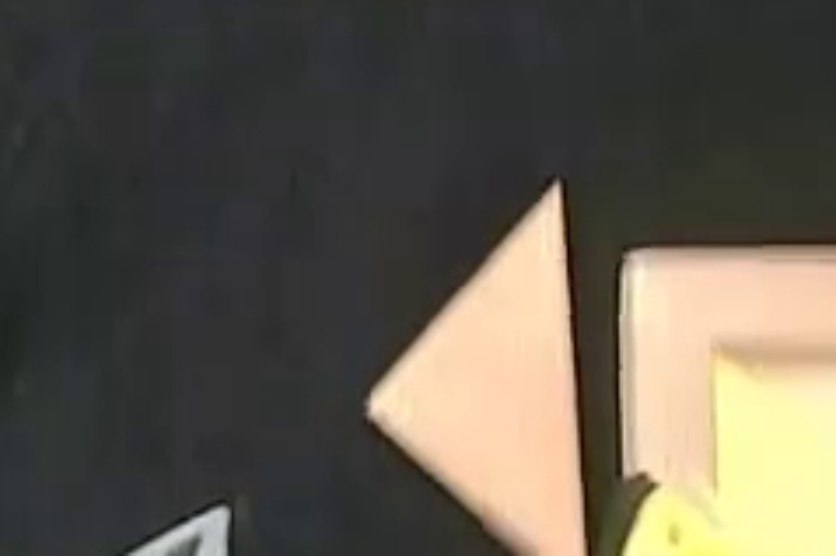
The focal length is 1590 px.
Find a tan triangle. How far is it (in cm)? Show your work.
Location: (494, 389)
Opposite edges: (368, 404), (574, 394)
Size in the image = sqrt((574 - 368)^2 + (404 - 394)^2) = 206 px
True size: about 2.4 cm
Depth = focal length * true size / size in the image = 1590 * 2.4 / 206 = 18.5 cm
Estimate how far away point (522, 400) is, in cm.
18.3
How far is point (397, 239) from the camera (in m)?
0.187
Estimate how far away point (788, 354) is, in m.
0.186
